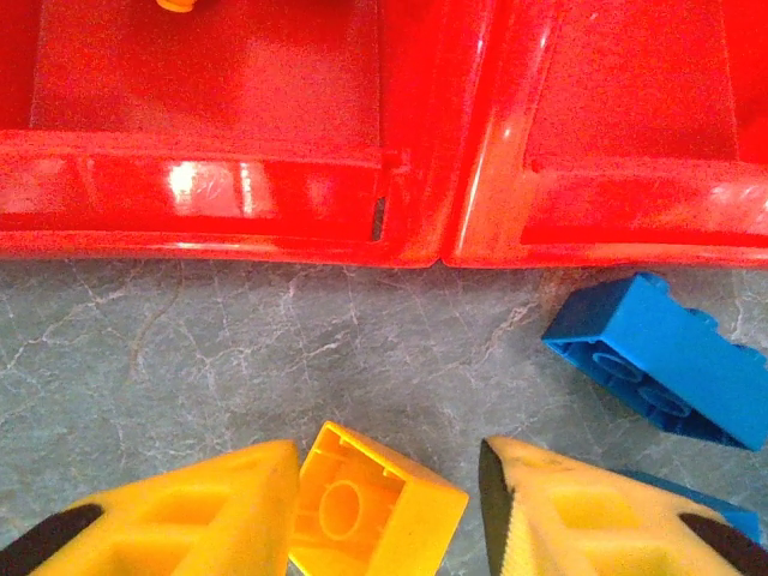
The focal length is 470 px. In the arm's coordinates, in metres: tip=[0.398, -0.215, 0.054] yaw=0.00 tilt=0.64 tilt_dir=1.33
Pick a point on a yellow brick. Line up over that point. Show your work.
Yellow brick: at (372, 504)
Where the gripper would land: (370, 446)
Offset right in the picture ~ 0.000 m
Offset up in the picture ~ -0.014 m
Picture right, in the arm's axes = (cos(yaw), sin(yaw)) = (cos(0.00), sin(0.00)) = (1.000, 0.000)
Picture up, in the arm's axes = (-sin(yaw), cos(yaw)) = (0.000, 1.000)
Move = offset right * picture right + offset up * picture up = 0.000 * (1.000, 0.000) + (-0.014) * (0.000, 1.000) = (0.000, -0.014) m
Goal = tip + move = (0.398, -0.215) + (0.000, -0.014) = (0.398, -0.229) m
Length of the move = sqrt(0.000**2 + (-0.014)**2) = 0.014 m
Lined up already (within 0.02 m)? 0.014 < 0.02, so yes
